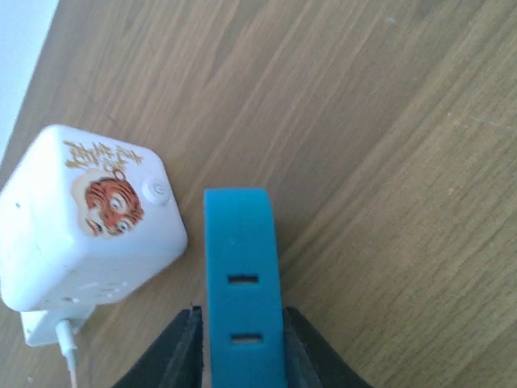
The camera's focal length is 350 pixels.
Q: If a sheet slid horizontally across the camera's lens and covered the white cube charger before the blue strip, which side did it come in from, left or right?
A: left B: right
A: A
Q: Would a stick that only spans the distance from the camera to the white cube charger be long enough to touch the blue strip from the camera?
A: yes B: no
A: A
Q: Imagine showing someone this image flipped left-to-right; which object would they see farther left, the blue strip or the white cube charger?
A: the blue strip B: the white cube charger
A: A
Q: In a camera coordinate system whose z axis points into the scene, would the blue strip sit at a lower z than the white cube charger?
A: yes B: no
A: A
